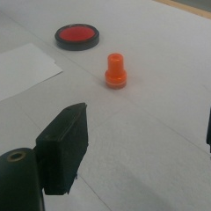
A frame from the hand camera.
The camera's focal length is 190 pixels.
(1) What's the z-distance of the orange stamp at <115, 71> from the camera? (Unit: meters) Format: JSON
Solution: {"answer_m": 0.217}
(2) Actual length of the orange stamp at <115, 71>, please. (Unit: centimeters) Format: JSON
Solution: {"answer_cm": 4.0}
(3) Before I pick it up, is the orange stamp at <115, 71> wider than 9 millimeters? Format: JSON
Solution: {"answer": true}
